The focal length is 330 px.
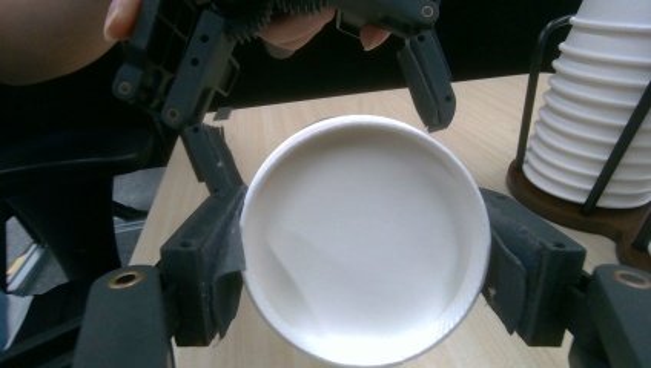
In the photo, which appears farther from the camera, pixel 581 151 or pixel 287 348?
pixel 581 151

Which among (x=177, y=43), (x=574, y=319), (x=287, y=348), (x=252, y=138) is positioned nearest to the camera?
(x=574, y=319)

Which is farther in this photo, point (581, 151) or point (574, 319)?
point (581, 151)

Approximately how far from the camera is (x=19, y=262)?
46.18 inches

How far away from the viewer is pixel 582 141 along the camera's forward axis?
22.2 cm

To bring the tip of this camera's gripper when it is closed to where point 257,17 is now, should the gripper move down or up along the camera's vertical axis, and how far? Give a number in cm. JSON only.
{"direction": "up", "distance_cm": 7.6}

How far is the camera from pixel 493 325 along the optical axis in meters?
0.184

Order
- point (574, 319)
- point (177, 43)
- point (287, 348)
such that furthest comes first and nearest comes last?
point (287, 348), point (177, 43), point (574, 319)

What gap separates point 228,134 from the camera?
0.409 m

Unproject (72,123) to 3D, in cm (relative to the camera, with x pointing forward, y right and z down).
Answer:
(41.0, -31.2, -7.5)

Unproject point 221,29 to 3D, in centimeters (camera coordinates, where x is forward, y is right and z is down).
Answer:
(13.4, -4.2, -6.2)

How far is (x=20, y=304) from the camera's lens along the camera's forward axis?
0.284 metres

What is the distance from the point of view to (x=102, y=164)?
34.5 centimetres

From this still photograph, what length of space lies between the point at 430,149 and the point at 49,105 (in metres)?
0.477

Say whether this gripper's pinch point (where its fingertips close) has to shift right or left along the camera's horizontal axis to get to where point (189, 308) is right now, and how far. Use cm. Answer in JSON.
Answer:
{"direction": "left", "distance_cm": 3.7}

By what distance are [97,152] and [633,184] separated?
469mm

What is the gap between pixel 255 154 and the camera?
0.362 metres

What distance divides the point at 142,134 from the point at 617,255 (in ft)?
1.480

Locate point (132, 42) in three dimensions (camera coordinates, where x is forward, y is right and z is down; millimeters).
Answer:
(132, -77, -57)

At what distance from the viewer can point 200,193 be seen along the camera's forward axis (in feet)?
1.006

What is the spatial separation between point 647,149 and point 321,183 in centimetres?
23.7

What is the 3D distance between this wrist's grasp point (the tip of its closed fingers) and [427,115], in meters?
0.065

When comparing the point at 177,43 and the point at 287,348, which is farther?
the point at 287,348

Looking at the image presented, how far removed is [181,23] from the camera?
14.2cm

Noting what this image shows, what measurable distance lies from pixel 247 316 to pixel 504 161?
0.896 feet

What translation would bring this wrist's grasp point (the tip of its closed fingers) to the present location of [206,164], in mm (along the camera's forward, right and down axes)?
(25, -58, -14)
